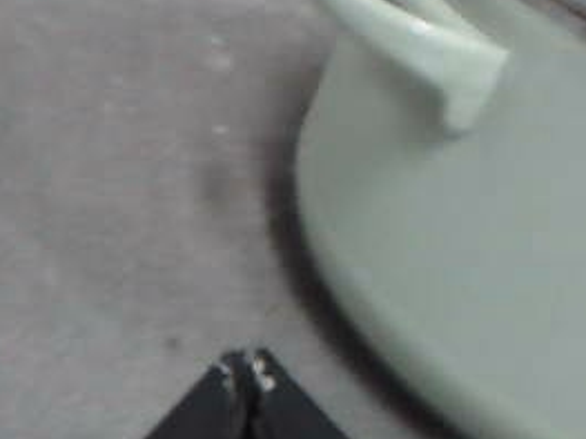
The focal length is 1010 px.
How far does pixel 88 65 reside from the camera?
1.440 feet

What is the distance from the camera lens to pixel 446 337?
0.286 meters

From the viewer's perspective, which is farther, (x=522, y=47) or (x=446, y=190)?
(x=446, y=190)

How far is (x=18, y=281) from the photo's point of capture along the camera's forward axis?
1.038 feet

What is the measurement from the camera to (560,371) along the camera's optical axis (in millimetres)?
268

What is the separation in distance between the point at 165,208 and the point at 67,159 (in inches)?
1.69

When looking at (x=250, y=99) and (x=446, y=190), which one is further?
(x=250, y=99)

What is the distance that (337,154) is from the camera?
12.56 inches

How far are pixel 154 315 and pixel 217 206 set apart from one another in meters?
0.070

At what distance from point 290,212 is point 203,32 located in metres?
0.147

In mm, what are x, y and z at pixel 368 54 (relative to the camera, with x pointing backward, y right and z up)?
(-304, 23, 50)

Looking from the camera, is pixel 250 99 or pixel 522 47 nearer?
pixel 522 47

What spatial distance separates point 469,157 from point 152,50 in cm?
24.0

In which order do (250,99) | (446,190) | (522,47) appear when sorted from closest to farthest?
(522,47) → (446,190) → (250,99)

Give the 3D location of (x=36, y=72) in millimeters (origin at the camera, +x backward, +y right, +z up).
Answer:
(-422, -109, 62)

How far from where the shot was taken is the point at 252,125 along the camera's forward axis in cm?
43.9

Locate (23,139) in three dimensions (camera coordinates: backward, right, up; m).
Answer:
(-0.379, -0.102, 0.031)

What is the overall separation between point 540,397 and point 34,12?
0.996 ft

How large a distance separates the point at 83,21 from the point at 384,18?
25.8 cm

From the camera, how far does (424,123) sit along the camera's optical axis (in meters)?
0.278

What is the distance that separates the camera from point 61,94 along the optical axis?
0.413m

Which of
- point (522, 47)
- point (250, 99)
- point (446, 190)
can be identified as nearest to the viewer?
point (522, 47)

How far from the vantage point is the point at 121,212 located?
36.1cm
